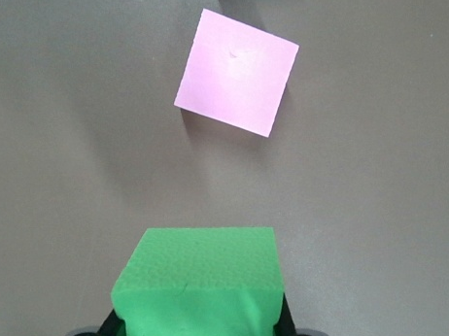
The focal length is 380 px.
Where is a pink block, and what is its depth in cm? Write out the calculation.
Pixel: (238, 67)
Edge pixels: (189, 57), (283, 89)
Size in the image = sqrt((283 - 189)**2 + (89 - 57)**2) = 99 px
Actual size ~ 6.1 cm
Depth = focal length * actual size / size in the image = 380 * 6.1 / 99 = 23.4 cm
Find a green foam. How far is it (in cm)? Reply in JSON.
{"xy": [197, 293], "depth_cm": 12.4}
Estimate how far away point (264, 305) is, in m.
0.123
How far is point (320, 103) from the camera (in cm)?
29.6
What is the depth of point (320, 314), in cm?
32.6
